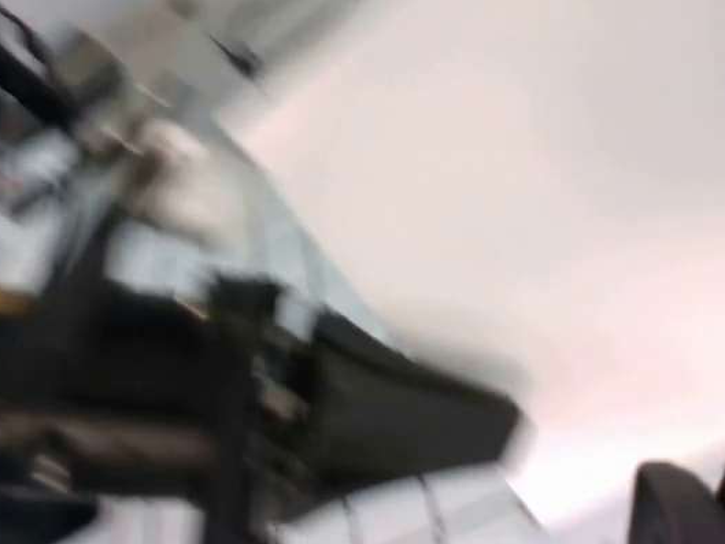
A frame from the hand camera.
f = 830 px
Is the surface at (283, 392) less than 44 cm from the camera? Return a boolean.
True
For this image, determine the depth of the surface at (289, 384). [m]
0.230 m.
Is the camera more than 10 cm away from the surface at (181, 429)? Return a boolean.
True
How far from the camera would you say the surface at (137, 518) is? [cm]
45.6 cm.
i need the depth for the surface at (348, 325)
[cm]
24.0 cm.
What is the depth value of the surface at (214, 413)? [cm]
21.0 cm.
